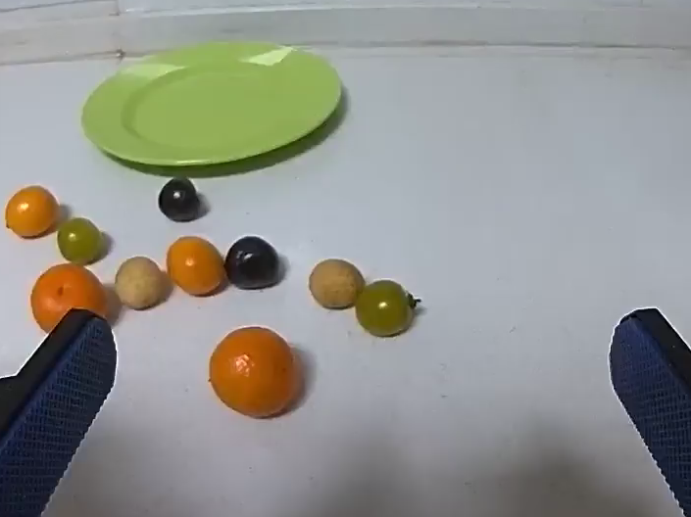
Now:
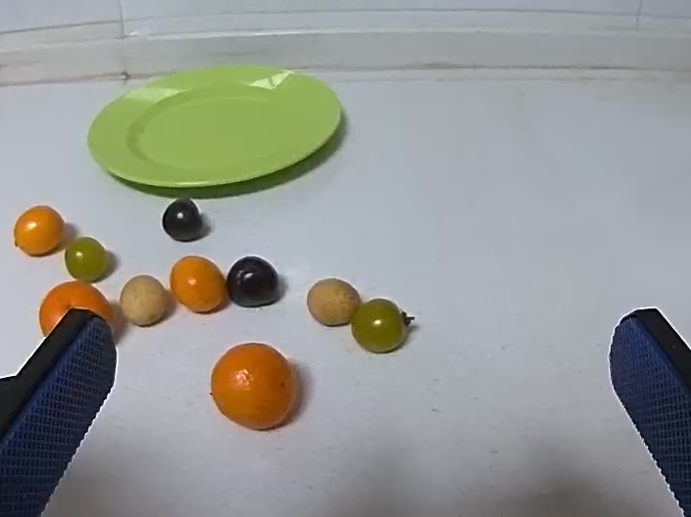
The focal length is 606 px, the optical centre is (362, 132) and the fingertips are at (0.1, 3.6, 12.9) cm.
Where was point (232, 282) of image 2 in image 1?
[231, 263]
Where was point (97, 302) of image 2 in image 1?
[91, 286]
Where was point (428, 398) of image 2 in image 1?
[435, 383]
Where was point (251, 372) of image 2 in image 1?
[252, 358]
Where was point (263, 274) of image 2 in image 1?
[262, 255]
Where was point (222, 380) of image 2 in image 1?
[221, 366]
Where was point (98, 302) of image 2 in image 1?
[92, 286]
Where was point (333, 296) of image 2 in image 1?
[336, 277]
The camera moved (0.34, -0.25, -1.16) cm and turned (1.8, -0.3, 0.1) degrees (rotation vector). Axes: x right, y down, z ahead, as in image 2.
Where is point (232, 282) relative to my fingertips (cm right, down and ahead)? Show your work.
In image 1: (231, 263)
Lens distortion: small
With the camera's turn undone = (231, 263) rotated by (-1.8, 0.3, -0.1) degrees = (234, 283)
Parallax in x = 234 - 232 = 2 px, too small to triangulate
Estimated depth ≈ 32.7 cm
Right of the camera ≈ -7.3 cm
Down from the camera ≈ 8.4 cm
Offset = (right, down, depth) - fingertips = (-7.3, 8.4, 32.7) - (0.1, 3.6, 12.9) = (-7.4, 4.8, 19.8) cm
Would the fingertips close on that exact spot? no
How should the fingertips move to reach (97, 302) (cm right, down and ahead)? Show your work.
In image 1: (91, 286)
Lens distortion: too large to triangulate
Estimated depth ≈ 29.3 cm
Right of the camera ≈ -14.2 cm
Down from the camera ≈ 9.1 cm
Offset = (right, down, depth) - fingertips = (-14.2, 9.1, 29.3) - (0.1, 3.6, 12.9) = (-14.3, 5.5, 16.4) cm
Would the fingertips close on that exact spot? no
